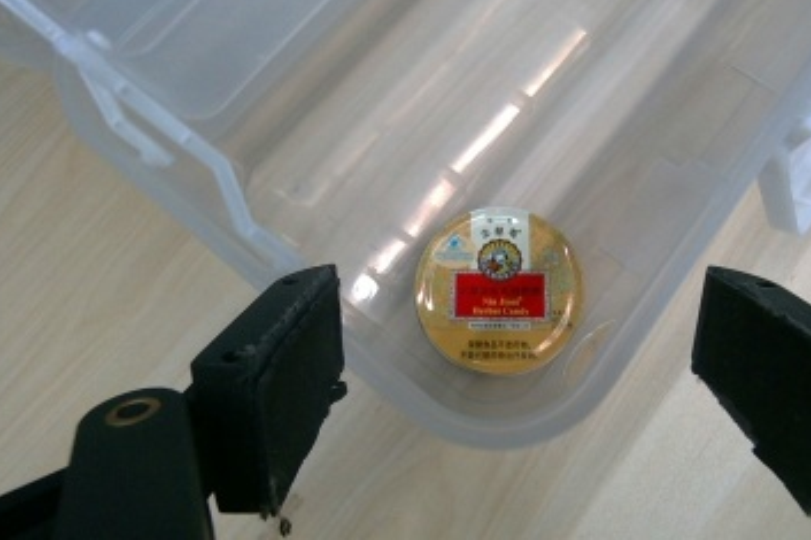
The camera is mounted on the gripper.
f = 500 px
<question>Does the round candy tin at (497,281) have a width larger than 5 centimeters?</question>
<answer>yep</answer>
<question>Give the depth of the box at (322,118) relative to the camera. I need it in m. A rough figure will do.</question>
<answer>0.25 meters</answer>
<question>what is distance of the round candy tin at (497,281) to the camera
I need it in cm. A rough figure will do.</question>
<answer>20 centimeters</answer>
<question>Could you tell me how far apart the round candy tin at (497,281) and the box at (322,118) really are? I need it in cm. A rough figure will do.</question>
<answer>13 centimeters</answer>
